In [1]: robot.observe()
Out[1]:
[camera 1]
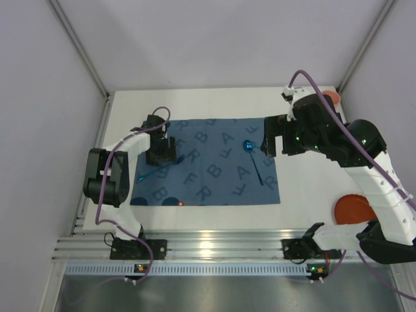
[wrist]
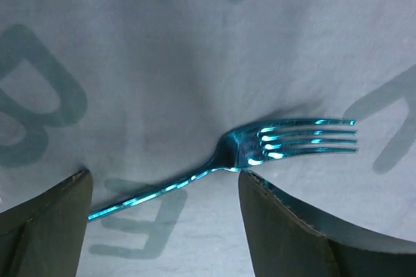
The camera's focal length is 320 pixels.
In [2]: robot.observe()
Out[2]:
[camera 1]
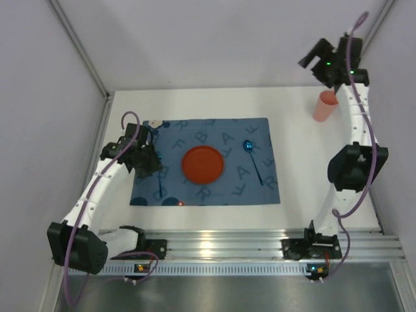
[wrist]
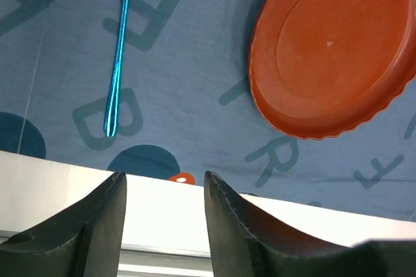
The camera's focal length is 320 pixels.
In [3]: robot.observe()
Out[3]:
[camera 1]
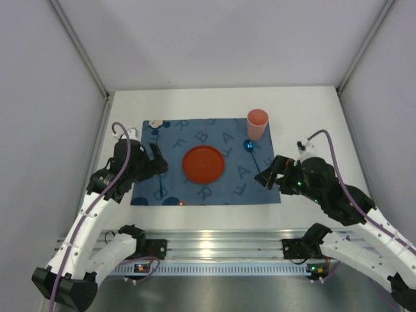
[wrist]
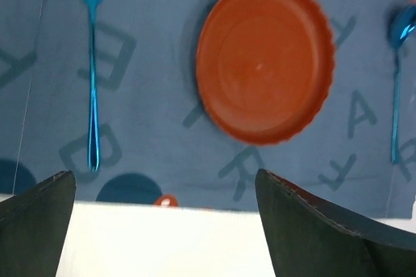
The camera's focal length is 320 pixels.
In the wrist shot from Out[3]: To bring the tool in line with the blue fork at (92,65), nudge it left.
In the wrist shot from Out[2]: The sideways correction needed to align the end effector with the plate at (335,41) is 15 cm right.
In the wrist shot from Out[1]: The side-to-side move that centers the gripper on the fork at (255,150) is 4 cm right.
